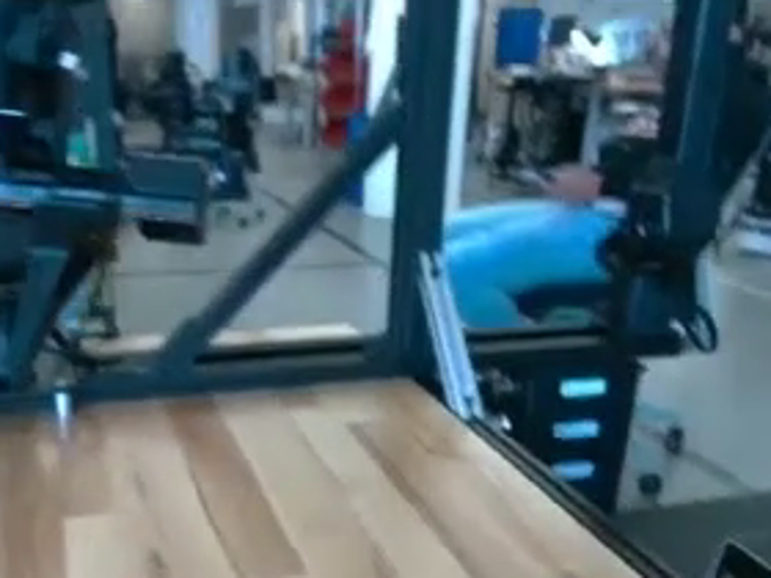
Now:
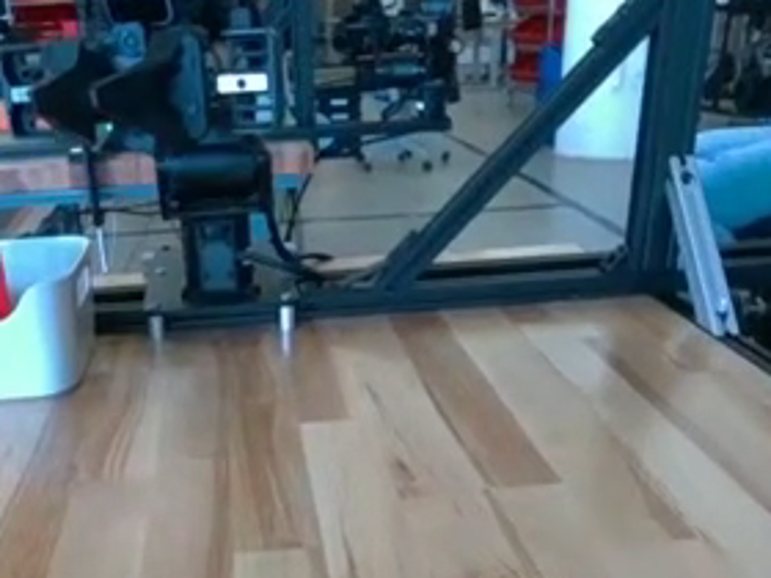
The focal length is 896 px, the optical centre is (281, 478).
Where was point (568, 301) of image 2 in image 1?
[336, 383]
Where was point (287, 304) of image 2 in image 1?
[63, 390]
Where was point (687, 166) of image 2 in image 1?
[435, 262]
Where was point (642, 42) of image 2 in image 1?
[393, 148]
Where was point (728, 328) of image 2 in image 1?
[473, 412]
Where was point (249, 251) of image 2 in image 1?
[23, 338]
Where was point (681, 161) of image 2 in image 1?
[430, 257]
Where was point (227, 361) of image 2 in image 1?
out of view
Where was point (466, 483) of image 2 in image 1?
out of view
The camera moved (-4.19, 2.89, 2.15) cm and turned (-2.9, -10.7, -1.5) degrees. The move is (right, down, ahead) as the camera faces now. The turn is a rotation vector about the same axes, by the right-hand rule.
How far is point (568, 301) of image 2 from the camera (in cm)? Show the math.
Same point in image 1: (336, 383)
Lens distortion: small
Corrected for the turn = (336, 383) rotated by (2.9, 10.7, 1.5) degrees = (512, 337)
Disparity in x = 512 - 568 = -56 px
Pixels from centre = 512 - 281 = 231 px
Depth = (focal length * move right - pixels from centre * move ahead) / disparity = (896 * (-4.19) - 231 * 2.15) / (-56) = (-3754.24 - 496.65) / (-56) = -4250.89 / (-56) = 75.9 cm
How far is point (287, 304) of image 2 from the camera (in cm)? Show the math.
Same point in image 1: (63, 390)
Lens distortion: small
Corrected for the turn = (63, 390) rotated by (2.9, 10.7, 1.5) degrees = (237, 343)
Disparity in x = 237 - 287 = -50 px
Pixels from centre = 237 - 281 = -44 px
Depth = (focal length * move right - pixels from centre * move ahead) / disparity = (896 * (-4.19) - (-44) * 2.15) / (-50) = (-3754.24 - (-94.6)) / (-50) = -3659.64 / (-50) = 73.2 cm
